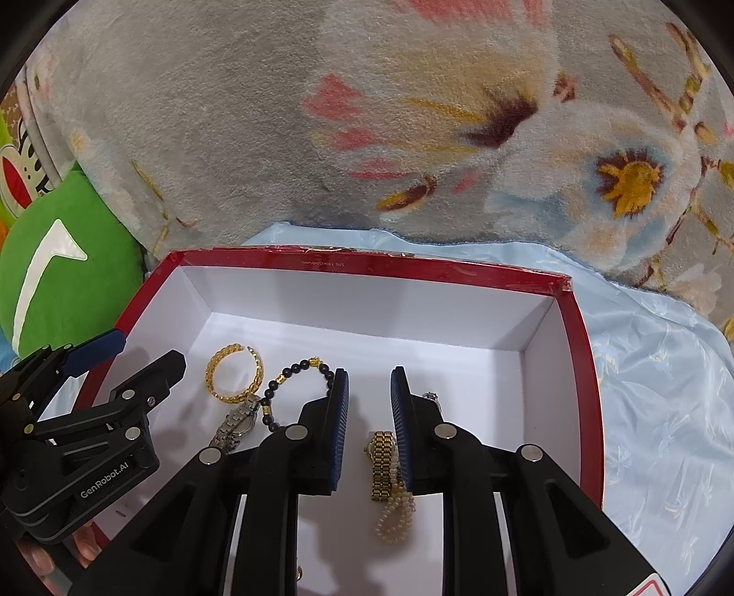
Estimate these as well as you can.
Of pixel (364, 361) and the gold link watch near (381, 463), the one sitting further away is pixel (364, 361).
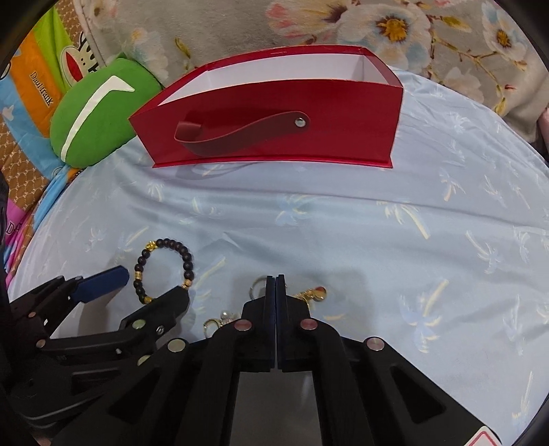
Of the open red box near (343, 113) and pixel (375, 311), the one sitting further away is the open red box near (343, 113).
